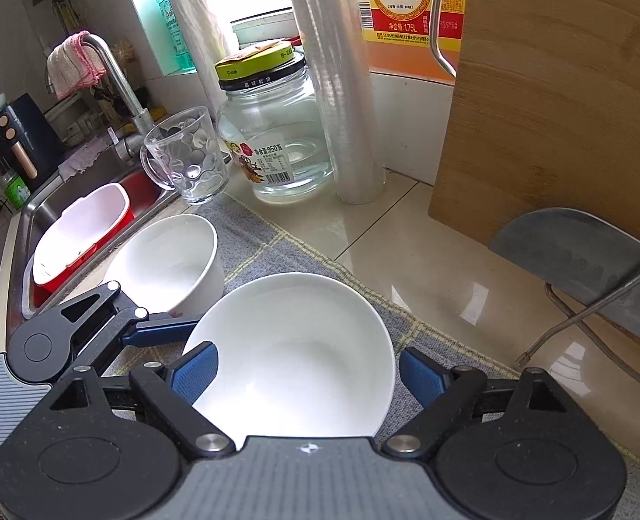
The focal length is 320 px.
Q1. How much farther into the scene does the point at x=281, y=313 lie than the point at x=158, y=475, in centimetres?
A1. 12.3 cm

Q2. Please estimate how far the point at x=158, y=475 lies from the point at x=239, y=213. In centimetres, please.
A2. 30.1 cm

Q3. Measure how much further back the point at x=239, y=213 is relative to the point at x=288, y=269. In centimetres, please.
A3. 6.8 cm

Q4. Depth to the point at x=151, y=187, please. In centimetres, please.
A4. 44.9 cm

